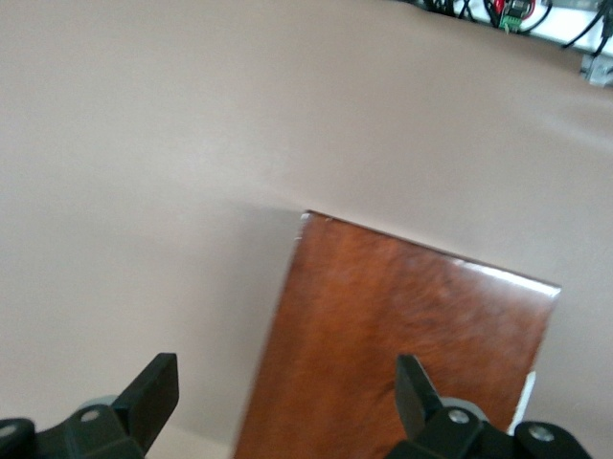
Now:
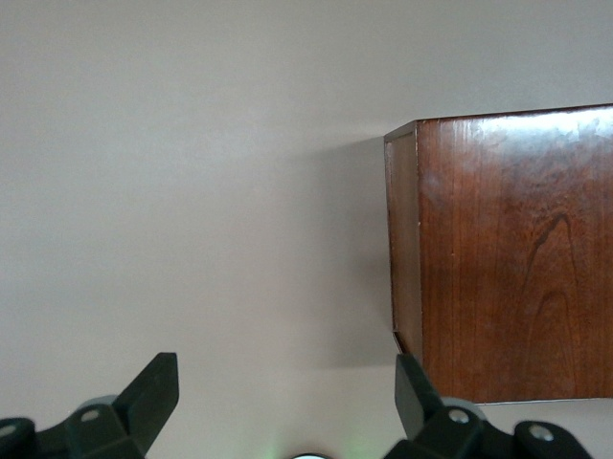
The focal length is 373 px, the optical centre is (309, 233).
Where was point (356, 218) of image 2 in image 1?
[264, 283]
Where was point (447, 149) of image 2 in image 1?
[328, 251]
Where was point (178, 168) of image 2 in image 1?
[116, 168]
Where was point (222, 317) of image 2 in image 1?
[97, 329]
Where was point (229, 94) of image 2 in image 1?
[190, 118]
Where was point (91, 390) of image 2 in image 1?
out of view
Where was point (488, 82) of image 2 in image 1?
[438, 203]
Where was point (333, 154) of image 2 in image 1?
[265, 212]
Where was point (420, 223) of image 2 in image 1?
[275, 315]
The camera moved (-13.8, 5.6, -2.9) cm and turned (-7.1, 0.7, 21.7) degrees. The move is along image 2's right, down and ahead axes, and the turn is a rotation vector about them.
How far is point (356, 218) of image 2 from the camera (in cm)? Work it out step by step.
Match in image 1: (264, 283)
Lens distortion: small
Corrected for the turn = (264, 283) rotated by (7.1, -0.7, -21.7) degrees = (273, 251)
Parallax in x = 273 - 356 = -83 px
Pixels from centre = 273 - 309 = -36 px
Depth = (focal length * move right - pixels from centre * move ahead) / parallax = (373 * (-13.8) - (-36) * (-2.9)) / (-83) = (-5147.4 - 104.4) / (-83) = -5251.8 / (-83) = 63.3 cm
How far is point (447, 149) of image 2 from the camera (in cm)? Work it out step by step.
Match in image 1: (328, 251)
Lens distortion: small
Corrected for the turn = (328, 251) rotated by (7.1, -0.7, -21.7) degrees = (320, 198)
Parallax in x = 320 - 447 = -127 px
Pixels from centre = 320 - 309 = 11 px
Depth = (focal length * move right - pixels from centre * move ahead) / parallax = (373 * (-13.8) - 11 * (-2.9)) / (-127) = (-5147.4 - (-31.9)) / (-127) = -5115.5 / (-127) = 40.3 cm
